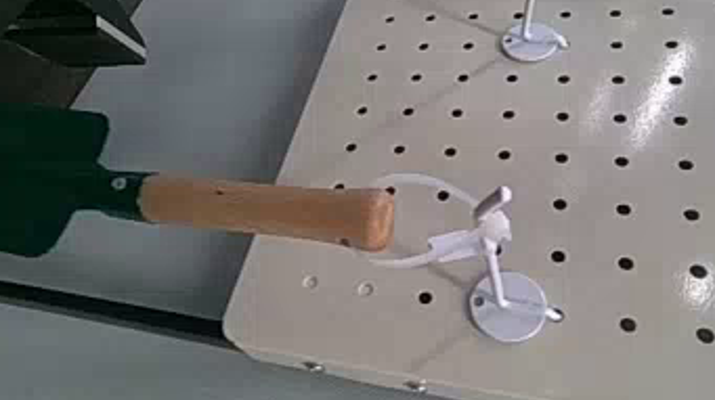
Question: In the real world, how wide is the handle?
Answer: around 0.016 metres

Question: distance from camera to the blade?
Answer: around 0.168 metres

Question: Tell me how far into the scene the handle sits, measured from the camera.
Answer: around 0.146 metres

